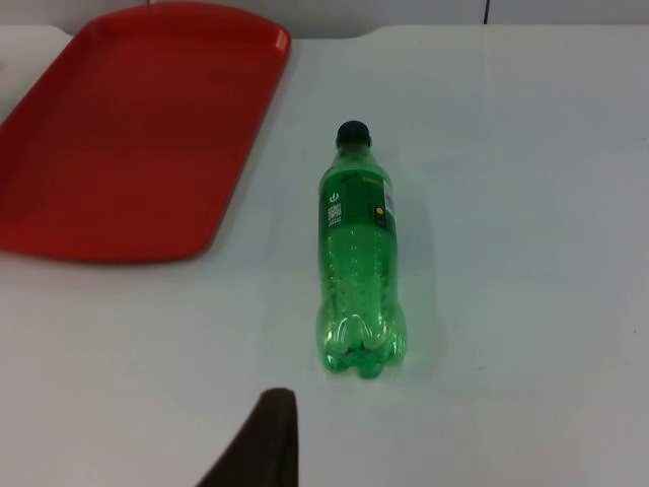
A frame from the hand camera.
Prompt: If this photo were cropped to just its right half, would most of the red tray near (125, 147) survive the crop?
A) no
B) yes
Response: A

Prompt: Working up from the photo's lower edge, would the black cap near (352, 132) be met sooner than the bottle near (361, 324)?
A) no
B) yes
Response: A

